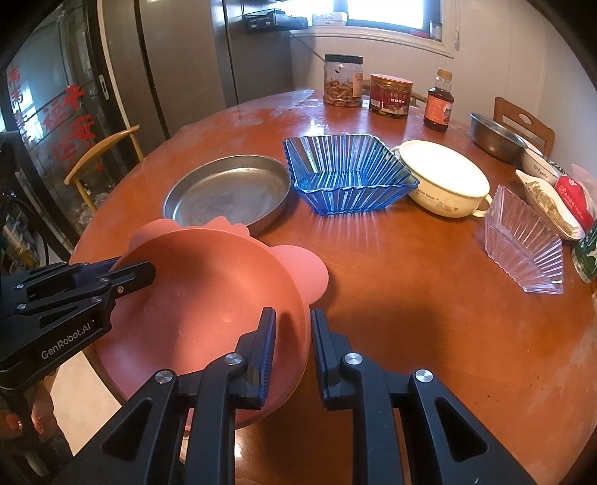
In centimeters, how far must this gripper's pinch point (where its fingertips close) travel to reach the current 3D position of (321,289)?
2.2

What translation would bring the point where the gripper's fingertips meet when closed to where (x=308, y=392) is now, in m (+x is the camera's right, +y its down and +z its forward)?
(0.007, 0.048, -0.005)

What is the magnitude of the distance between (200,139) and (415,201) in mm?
386

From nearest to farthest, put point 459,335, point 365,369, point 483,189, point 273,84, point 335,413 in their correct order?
1. point 365,369
2. point 335,413
3. point 459,335
4. point 483,189
5. point 273,84

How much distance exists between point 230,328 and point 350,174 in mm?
216

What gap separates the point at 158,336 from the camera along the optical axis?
5.37 inches

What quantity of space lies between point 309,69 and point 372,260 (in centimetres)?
140.4

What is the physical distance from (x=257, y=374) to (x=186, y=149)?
410 mm

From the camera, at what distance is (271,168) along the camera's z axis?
0.828 ft

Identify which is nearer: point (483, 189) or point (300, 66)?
point (483, 189)

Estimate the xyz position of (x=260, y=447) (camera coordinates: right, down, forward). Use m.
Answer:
(-0.020, 0.115, 0.102)

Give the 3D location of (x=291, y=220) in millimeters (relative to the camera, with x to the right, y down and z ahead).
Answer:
(-3, -33, 218)

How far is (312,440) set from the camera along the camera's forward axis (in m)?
0.104

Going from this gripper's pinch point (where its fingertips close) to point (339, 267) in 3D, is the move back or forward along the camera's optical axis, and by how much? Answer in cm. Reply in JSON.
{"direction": "forward", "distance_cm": 5.2}

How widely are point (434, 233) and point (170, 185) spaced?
1.085ft

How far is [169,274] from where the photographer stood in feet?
0.519

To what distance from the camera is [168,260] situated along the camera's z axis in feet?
0.518

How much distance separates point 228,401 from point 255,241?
10.6cm

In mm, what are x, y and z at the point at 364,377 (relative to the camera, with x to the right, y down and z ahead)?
(23, 40, 66)

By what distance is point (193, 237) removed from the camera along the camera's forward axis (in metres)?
0.158

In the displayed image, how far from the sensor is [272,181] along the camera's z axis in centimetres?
24.9

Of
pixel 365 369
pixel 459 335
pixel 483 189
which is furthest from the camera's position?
pixel 483 189

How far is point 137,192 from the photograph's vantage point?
27.9 centimetres

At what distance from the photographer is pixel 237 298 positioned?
0.151m

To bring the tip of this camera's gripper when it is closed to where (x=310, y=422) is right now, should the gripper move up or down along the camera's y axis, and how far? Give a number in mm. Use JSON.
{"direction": "down", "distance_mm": 64}

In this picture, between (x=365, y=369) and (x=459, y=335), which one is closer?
(x=365, y=369)
